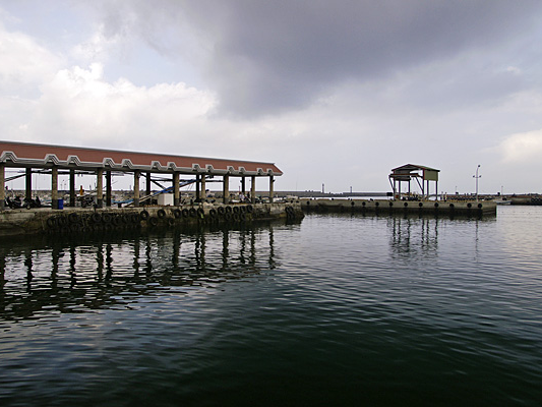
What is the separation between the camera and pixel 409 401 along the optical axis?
7692 millimetres

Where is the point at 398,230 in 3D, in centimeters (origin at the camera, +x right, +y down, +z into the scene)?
(1738, 371, 4782)

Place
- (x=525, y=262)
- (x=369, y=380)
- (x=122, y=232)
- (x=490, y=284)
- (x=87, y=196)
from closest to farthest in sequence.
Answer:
(x=369, y=380) < (x=490, y=284) < (x=525, y=262) < (x=122, y=232) < (x=87, y=196)

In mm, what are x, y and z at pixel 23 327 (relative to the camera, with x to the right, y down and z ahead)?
(-8455, 4230, 11525)

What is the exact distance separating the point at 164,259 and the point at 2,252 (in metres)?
12.8

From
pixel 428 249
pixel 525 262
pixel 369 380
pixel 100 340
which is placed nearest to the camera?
pixel 369 380

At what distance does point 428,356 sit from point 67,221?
1548 inches

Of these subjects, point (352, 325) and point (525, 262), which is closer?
point (352, 325)

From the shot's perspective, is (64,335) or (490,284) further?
(490,284)

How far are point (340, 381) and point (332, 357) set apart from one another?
4.03 ft

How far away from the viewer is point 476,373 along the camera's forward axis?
897 centimetres

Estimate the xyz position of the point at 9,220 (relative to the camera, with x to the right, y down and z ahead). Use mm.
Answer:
(-26546, 1718, 34175)

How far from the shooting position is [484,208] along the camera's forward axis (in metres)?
81.5

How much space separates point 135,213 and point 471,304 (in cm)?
3869

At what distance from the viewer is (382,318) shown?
41.8ft

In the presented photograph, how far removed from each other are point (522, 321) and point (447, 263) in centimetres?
1179

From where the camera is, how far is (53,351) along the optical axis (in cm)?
973

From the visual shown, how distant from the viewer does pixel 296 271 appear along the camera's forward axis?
2104 cm

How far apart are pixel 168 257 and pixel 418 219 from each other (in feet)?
191

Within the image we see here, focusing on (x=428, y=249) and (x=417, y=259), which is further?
(x=428, y=249)

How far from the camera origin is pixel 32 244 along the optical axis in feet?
97.2

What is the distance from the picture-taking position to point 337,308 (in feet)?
45.5

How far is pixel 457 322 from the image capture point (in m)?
12.6
